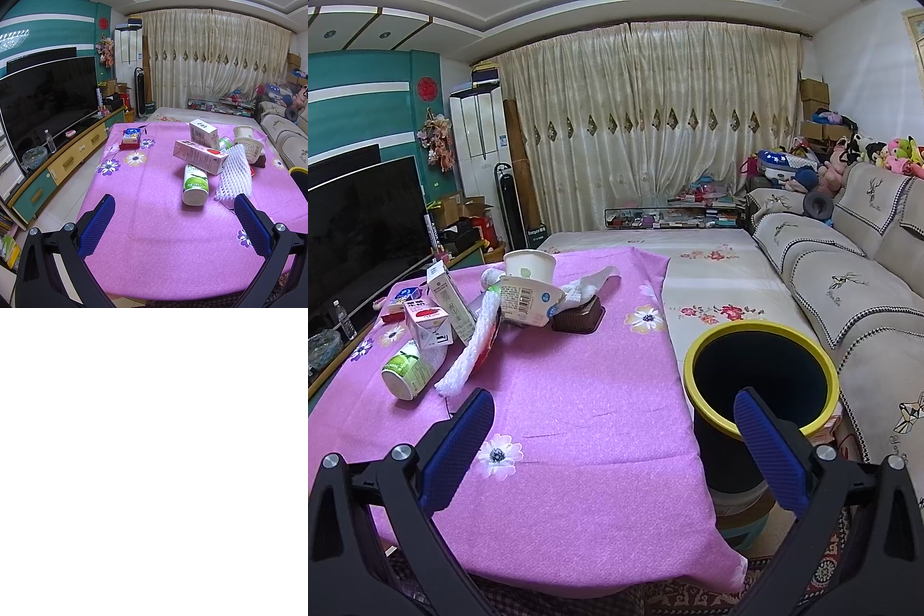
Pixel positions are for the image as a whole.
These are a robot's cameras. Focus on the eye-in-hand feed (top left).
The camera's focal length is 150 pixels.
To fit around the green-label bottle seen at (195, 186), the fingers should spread 4.9 centimeters.
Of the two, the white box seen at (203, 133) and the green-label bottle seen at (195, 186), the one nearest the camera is the green-label bottle.
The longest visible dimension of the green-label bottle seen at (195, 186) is 8.0 centimeters.
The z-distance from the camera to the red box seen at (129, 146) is 46.6 centimeters.
